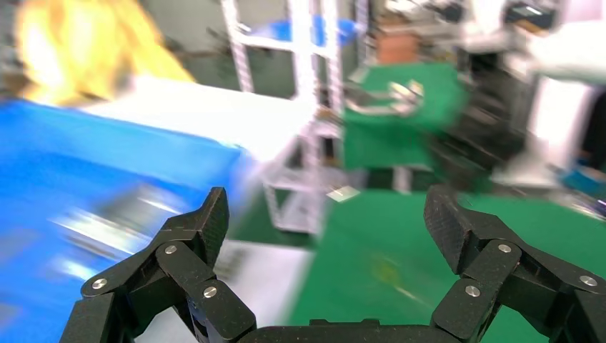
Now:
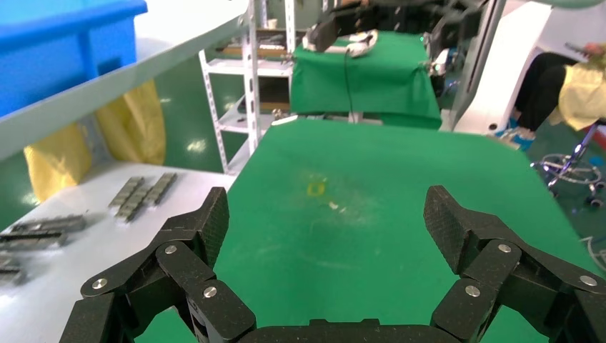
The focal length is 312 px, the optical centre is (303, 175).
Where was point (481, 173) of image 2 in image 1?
[561, 252]
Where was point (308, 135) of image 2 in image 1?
[370, 210]
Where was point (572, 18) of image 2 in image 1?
out of view
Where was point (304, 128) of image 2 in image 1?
[365, 202]
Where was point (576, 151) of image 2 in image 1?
out of view
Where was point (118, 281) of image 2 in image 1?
on the gripper
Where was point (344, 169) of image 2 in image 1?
[411, 249]
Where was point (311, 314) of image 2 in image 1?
out of view
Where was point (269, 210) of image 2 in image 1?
[344, 298]
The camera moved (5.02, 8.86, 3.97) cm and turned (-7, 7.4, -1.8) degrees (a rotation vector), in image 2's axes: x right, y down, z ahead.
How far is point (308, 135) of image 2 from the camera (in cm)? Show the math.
Match in image 1: (370, 210)
Lens distortion: small
Corrected for the turn = (370, 210) rotated by (7, -7.4, 1.8) degrees = (328, 173)
Shift in y = 173 - 135 = 38 px
Pixels from centre = 173 - 175 = -2 px
Depth = (focal length * move down - pixels from centre * move ahead) / shift = (312 * 8.86 - (-2) * 3.97) / 38 = (2764.32 - (-7.94)) / 38 = 2772.26 / 38 = 73.0 cm
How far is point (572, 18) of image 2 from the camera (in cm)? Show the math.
Match in image 1: out of view, so can't triangulate
Depth: about 230.3 cm
